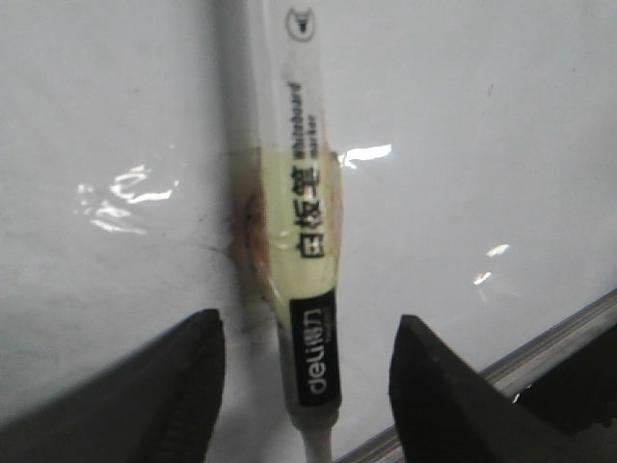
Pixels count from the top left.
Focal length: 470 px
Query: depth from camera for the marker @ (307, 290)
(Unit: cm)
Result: ~9.5 cm
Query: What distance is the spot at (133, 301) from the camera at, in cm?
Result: ~10.7 cm
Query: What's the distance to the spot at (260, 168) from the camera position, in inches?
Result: ~3.9 in
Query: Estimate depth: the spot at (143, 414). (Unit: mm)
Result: ~71 mm
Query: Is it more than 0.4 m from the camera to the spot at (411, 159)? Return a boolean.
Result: False
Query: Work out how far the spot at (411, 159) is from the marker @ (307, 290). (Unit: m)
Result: ~0.075 m
